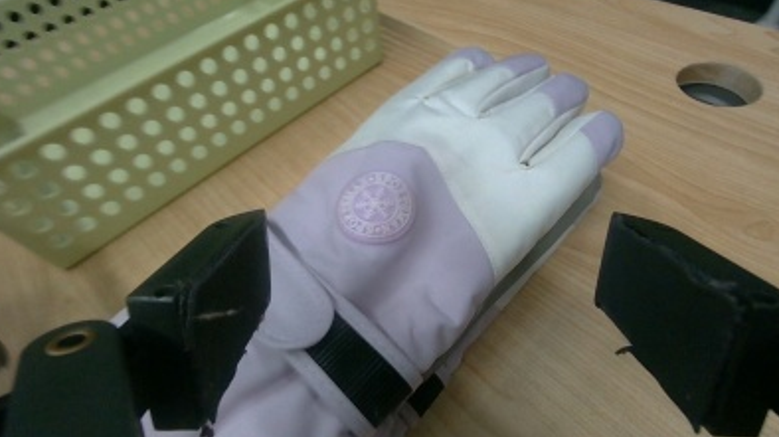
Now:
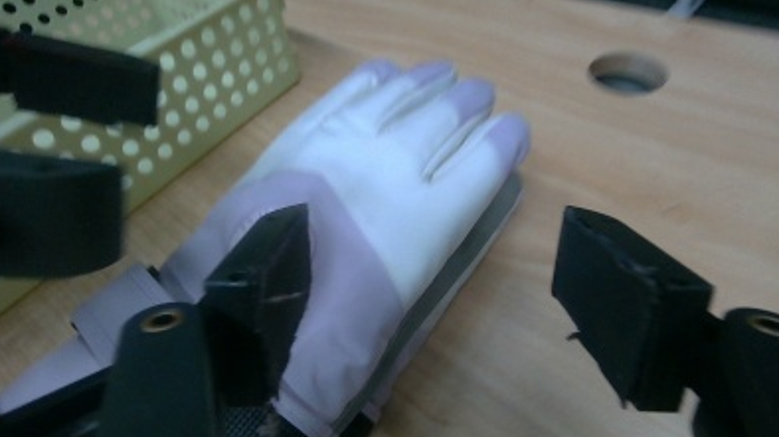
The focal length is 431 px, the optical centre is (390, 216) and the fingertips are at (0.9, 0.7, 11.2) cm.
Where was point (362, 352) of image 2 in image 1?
[455, 314]
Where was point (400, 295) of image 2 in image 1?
[493, 267]
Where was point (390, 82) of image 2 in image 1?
[486, 68]
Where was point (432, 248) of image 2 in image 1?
[526, 227]
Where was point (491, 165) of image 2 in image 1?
[586, 158]
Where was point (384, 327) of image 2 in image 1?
[476, 294]
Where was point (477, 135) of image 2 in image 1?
[572, 128]
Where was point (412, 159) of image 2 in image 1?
[510, 144]
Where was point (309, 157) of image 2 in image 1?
[412, 131]
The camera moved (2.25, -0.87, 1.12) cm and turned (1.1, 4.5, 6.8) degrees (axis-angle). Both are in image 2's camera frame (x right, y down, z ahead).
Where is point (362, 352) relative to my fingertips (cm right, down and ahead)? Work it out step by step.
In image 1: (455, 314)
Lens distortion: small
With the camera's turn undone = (455, 314) rotated by (-1.1, -4.5, -6.8) degrees = (433, 315)
Shift in x = 433 - 362 = 71 px
Pixels from centre = 433 - 390 = 43 px
Depth = (focal length * move right - pixels from centre * move ahead) / shift = (431 * 2.25 - 43 * 1.12) / 71 = (969.75 - 48.16) / 71 = 921.59 / 71 = 13.0 cm
Right of the camera = (x - centre x) * depth / focal length = (362 - 390) * 13.0 / 431 = -0.8 cm
Down from the camera = (y - centre y) * depth / focal length = (352 - 216) * 13.0 / 431 = 4.1 cm
From the fingertips = (right, down, depth) - fingertips = (-0.8, 4.1, 13.0) - (0.9, 0.7, 11.2) = (-1.7, 3.4, 1.8) cm
Between the fingers? no
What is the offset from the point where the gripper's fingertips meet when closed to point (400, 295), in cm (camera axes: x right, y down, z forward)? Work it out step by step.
In image 1: (493, 267)
Lens distortion: small
With the camera's turn undone = (493, 267) rotated by (-1.1, -4.5, -6.8) degrees = (464, 264)
Shift in x = 464 - 400 = 64 px
Pixels from centre = 464 - 390 = 74 px
Depth = (focal length * move right - pixels from centre * move ahead) / shift = (431 * 2.25 - 74 * 1.12) / 64 = (969.75 - 82.88) / 64 = 886.87 / 64 = 13.9 cm
Right of the camera = (x - centre x) * depth / focal length = (400 - 390) * 13.9 / 431 = 0.3 cm
Down from the camera = (y - centre y) * depth / focal length = (295 - 216) * 13.9 / 431 = 2.5 cm
From the fingertips = (right, down, depth) - fingertips = (0.3, 2.5, 13.9) - (0.9, 0.7, 11.2) = (-0.6, 1.8, 2.7) cm
Between the fingers? no
